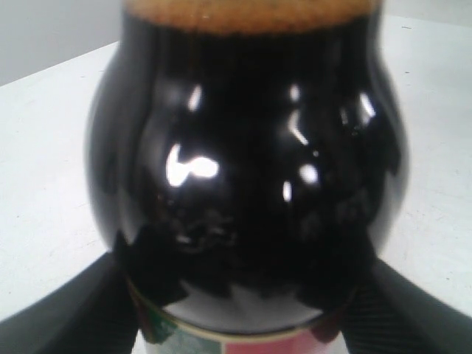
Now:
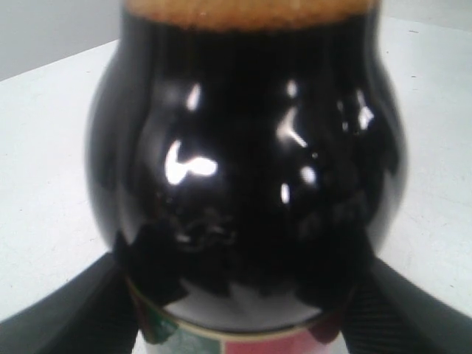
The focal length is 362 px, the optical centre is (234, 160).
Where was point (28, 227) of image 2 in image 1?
[26, 233]
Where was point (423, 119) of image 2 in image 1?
[417, 114]
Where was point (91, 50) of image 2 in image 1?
[85, 55]
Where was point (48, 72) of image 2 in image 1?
[43, 78]
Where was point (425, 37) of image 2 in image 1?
[419, 32]
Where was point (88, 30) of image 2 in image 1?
[82, 35]
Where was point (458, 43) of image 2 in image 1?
[451, 38]
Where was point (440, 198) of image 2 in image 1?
[435, 192]
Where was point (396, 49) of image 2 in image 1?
[389, 45]
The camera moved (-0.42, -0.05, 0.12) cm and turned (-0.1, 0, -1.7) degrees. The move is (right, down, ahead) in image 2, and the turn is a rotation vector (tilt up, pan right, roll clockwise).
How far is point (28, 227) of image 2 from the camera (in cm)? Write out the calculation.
Match in image 1: (26, 233)
Lens distortion: small
With the camera's turn undone = (26, 233) rotated by (0.1, 0, 1.7) degrees = (24, 226)
Disparity in x = 24 - 28 = -4 px, too small to triangulate
Depth: about 27.7 cm
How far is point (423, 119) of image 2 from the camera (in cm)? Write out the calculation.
Match in image 1: (417, 114)
Lens distortion: small
With the camera's turn undone = (417, 114) rotated by (0.1, 0, 1.7) degrees = (418, 119)
Disparity in x = 418 - 423 = -5 px, too small to triangulate
Depth: about 37.5 cm
